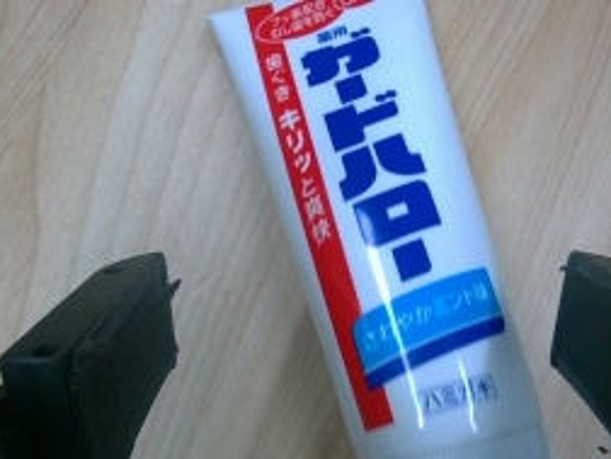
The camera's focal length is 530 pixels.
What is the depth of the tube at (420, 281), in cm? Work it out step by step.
Real size ≈ 4.1 cm
Opposite edges: (317, 317), (496, 256)
Apparent size = sqrt((496 - 317)^2 + (317 - 256)^2) = 189 px
Distance = focal length * real size / apparent size = 530 * 4.1 / 189 = 11.5 cm
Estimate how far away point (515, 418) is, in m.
0.100
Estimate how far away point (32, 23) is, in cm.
15.9
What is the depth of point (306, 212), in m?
0.117
